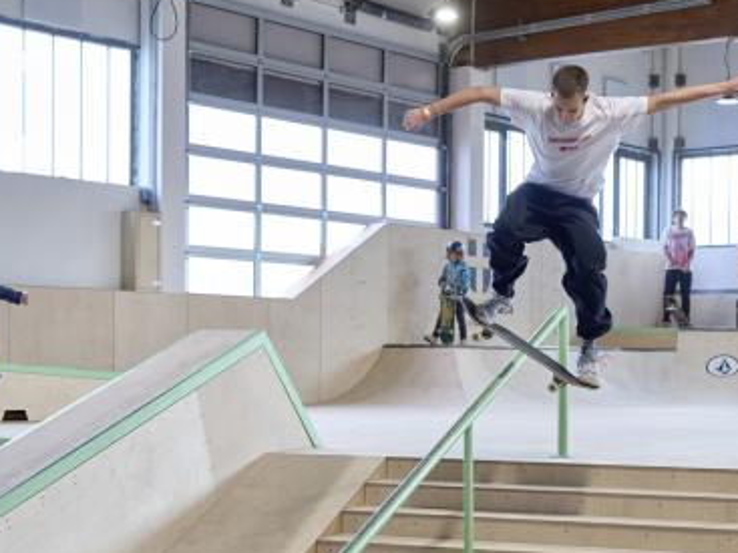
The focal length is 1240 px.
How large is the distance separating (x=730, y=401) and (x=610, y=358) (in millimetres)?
1702

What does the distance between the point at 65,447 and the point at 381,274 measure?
11650mm

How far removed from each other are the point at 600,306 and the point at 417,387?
8.64 m

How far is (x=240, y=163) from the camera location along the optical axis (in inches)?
689

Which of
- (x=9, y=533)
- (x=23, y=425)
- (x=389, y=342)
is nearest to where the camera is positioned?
(x=9, y=533)

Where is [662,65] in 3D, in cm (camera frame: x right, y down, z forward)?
(564, -406, 2362)

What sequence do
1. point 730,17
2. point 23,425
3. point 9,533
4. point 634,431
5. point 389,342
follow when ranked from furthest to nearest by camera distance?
point 389,342 → point 730,17 → point 23,425 → point 634,431 → point 9,533

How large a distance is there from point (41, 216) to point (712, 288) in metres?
13.0

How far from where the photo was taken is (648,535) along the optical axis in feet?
20.3

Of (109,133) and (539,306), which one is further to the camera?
(539,306)

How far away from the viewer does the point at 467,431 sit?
6209 millimetres

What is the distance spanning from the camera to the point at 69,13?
1549 cm

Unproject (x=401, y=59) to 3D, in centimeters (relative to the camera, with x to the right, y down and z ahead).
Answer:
(52, -348, 1991)

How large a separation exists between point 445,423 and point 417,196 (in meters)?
9.41

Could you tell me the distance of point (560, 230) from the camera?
7.20 metres

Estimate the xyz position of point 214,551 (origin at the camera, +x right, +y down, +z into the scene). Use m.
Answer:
(-0.82, 1.46, 6.60)

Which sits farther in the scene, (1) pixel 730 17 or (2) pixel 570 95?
(1) pixel 730 17

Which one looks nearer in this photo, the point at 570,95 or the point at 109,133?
the point at 570,95

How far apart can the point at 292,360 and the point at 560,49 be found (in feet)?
18.8

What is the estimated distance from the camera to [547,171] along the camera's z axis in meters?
7.10

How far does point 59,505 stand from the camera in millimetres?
5996

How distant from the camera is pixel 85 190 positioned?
15543 millimetres

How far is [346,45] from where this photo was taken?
19.1m
